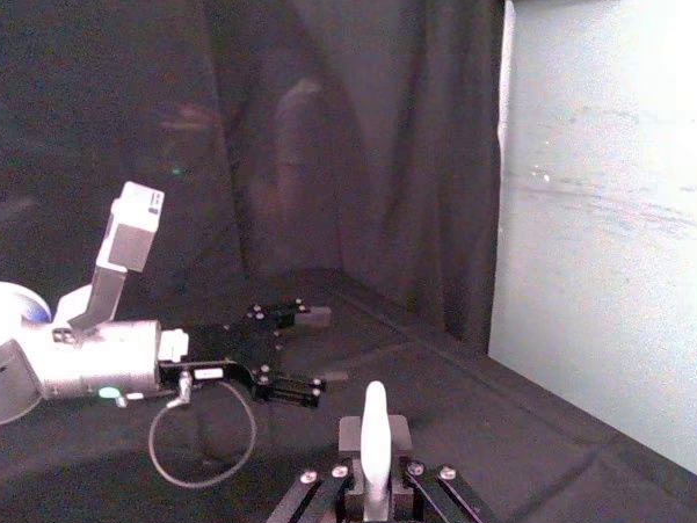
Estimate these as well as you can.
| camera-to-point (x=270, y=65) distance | 70.9 cm |
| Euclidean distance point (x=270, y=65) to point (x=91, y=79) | 25.7 cm |
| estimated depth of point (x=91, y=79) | 62.0 cm |
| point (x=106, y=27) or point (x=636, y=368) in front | point (x=106, y=27) |
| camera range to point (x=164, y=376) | 35.1 cm |
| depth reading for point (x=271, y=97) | 72.3 cm |
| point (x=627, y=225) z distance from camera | 68.4 cm |
